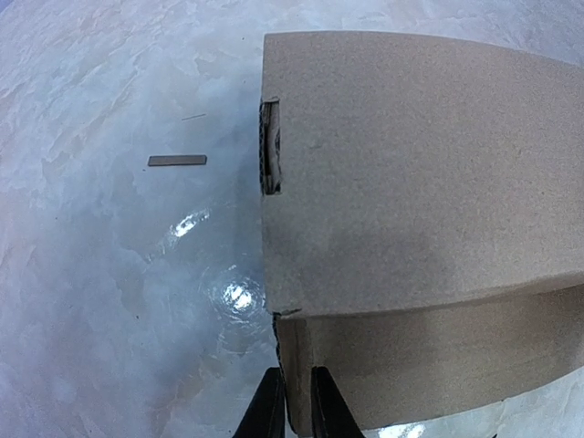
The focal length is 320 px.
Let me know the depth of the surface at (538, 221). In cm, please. 7.5
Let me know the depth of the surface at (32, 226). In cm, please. 13.9
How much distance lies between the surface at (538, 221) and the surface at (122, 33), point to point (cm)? 24.9
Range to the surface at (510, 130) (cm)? 8.3
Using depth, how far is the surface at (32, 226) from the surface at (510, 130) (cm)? 22.3
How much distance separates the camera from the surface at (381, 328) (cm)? 12.0
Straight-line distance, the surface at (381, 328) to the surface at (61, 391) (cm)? 15.7
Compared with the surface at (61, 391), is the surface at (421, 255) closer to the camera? yes
